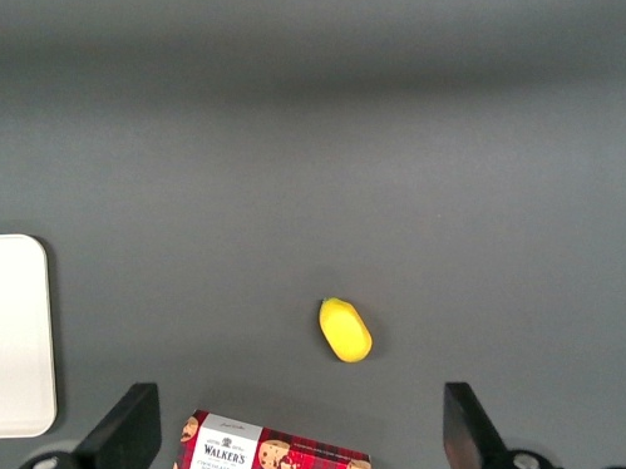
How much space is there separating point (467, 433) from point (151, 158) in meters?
0.580

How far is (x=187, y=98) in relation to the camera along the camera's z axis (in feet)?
2.027

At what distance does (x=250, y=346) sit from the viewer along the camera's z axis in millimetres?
623

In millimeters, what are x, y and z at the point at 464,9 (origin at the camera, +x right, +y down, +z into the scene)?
(181, -268, 582)

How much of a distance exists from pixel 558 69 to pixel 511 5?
0.310 ft

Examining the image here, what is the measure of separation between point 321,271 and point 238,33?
12.22 inches

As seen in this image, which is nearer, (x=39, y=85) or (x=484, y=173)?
(x=484, y=173)

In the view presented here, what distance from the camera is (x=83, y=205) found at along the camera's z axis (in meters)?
0.638

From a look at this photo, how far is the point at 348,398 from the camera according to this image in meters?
0.613

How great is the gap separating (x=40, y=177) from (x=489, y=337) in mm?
592

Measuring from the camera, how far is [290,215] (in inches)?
24.09

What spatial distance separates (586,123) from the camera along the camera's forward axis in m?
0.576

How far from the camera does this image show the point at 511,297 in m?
0.592

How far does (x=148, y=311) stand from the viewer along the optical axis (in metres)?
0.636

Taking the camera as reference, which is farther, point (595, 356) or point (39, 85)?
point (39, 85)

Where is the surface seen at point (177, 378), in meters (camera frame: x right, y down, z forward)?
(-0.169, 0.180, 0.636)

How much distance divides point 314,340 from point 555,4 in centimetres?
49.3

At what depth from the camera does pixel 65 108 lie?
0.635 m

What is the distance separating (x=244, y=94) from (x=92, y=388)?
41.9cm

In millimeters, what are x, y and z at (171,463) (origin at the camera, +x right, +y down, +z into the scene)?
(-178, 288, 645)

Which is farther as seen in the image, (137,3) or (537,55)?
(137,3)
